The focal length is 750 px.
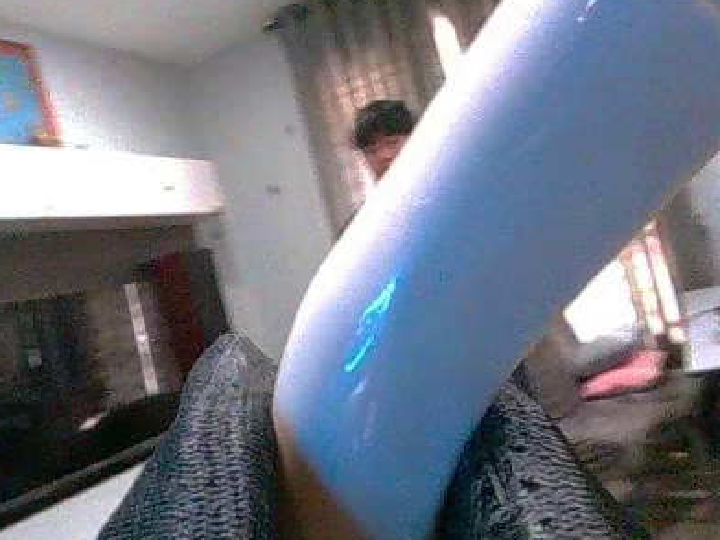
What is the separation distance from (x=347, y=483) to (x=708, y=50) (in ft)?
0.166

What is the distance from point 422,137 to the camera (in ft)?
0.248

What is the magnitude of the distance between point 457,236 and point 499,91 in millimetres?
14

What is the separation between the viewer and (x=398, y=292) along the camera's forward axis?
0.070 m

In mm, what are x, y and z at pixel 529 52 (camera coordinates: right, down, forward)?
(15, -19, 70)

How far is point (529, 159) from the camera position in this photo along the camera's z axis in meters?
0.069

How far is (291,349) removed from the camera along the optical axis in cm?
7.8

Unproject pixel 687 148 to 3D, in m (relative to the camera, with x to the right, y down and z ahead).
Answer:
(0.030, -0.011, 0.073)

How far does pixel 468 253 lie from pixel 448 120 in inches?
0.52

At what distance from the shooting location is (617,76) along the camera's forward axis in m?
0.069

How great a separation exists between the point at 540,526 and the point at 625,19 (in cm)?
4.4

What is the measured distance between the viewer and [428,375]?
2.75 inches

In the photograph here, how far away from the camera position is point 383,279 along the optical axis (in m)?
0.071

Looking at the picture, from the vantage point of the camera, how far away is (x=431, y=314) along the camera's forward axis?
2.75 inches

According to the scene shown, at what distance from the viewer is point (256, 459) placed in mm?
70

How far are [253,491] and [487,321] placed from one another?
0.087 ft

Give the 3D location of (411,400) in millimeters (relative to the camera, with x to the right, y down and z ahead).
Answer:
(5, 12, 70)
